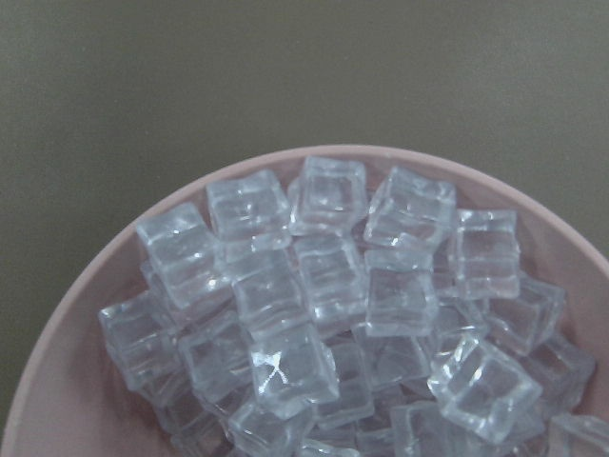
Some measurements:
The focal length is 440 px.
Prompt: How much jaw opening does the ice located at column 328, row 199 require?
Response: 1.0 inches.

